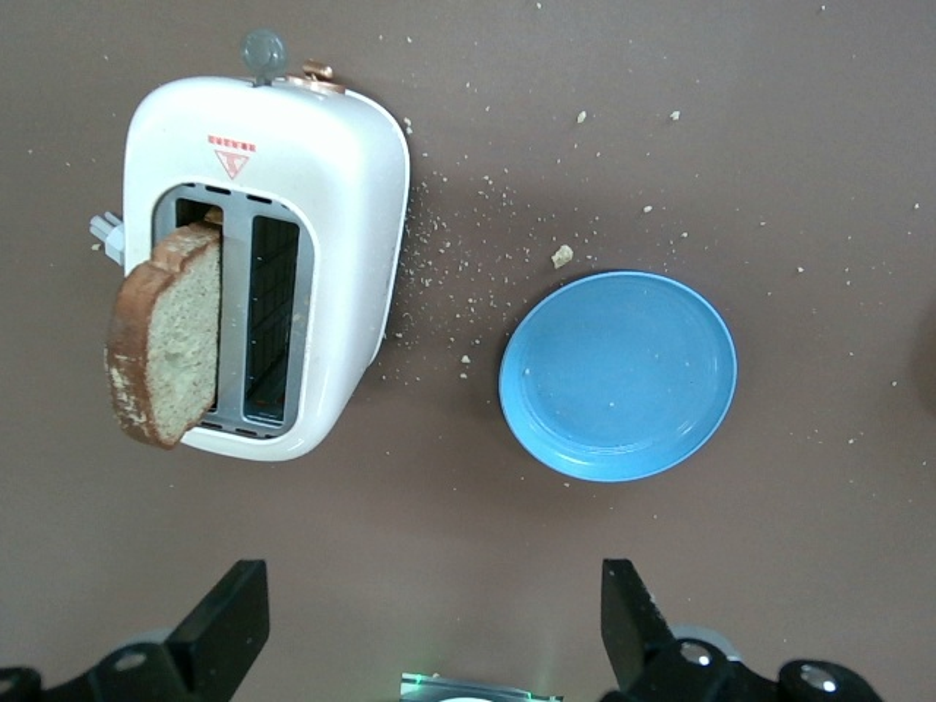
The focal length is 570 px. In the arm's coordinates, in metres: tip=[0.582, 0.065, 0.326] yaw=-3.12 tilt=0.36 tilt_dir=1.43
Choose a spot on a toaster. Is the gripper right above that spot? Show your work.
Toaster: at (300, 160)
Where the gripper would land: (482, 258)
Gap right in the image ~ -0.084 m
Gap up in the image ~ 0.097 m
Image right, in the arm's axes = (cos(yaw), sin(yaw)) = (cos(-3.12), sin(-3.12)) = (-1.000, -0.022)
Image up, in the arm's axes = (-sin(yaw), cos(yaw)) = (0.022, -1.000)
Move = gap right * image right + gap up * image up = -0.084 * (-1.000, -0.022) + 0.097 * (0.022, -1.000) = (0.086, -0.095) m
Target = tip + move = (0.582, 0.065) + (0.086, -0.095) = (0.668, -0.030) m
Distance to move = sqrt(0.086**2 + (-0.095)**2) = 0.128 m
Lined up (within 0.02 m)? 0.128 >= 0.02, so no
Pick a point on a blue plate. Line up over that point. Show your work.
Blue plate: at (619, 369)
Where the gripper would land: (482, 258)
Gap right in the image ~ 0.118 m
Gap up in the image ~ -0.097 m
Image right, in the arm's axes = (cos(yaw), sin(yaw)) = (cos(-3.12), sin(-3.12)) = (-1.000, -0.022)
Image up, in the arm's axes = (-sin(yaw), cos(yaw)) = (0.022, -1.000)
Move = gap right * image right + gap up * image up = 0.118 * (-1.000, -0.022) + (-0.097) * (0.022, -1.000) = (-0.120, 0.094) m
Target = tip + move = (0.582, 0.065) + (-0.120, 0.094) = (0.462, 0.159) m
Distance to move = sqrt((-0.120)**2 + 0.094**2) = 0.152 m
Lined up to begin with (within 0.02 m)? 0.152 >= 0.02, so no
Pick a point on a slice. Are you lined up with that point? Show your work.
Slice: at (161, 361)
Where the gripper would land: (482, 258)
Gap right in the image ~ -0.148 m
Gap up in the image ~ 0.010 m, ignoring height (the point only appears below the landing spot because of the viewpoint)
Image right, in the arm's axes = (cos(yaw), sin(yaw)) = (cos(-3.12), sin(-3.12)) = (-1.000, -0.022)
Image up, in the arm's axes = (-sin(yaw), cos(yaw)) = (0.022, -1.000)
Move = gap right * image right + gap up * image up = -0.148 * (-1.000, -0.022) + 0.010 * (0.022, -1.000) = (0.148, -0.007) m
Target = tip + move = (0.582, 0.065) + (0.148, -0.007) = (0.730, 0.058) m
Distance to move = sqrt(0.148**2 + (-0.007)**2) = 0.148 m
Lined up (within 0.02 m)? 0.148 >= 0.02, so no
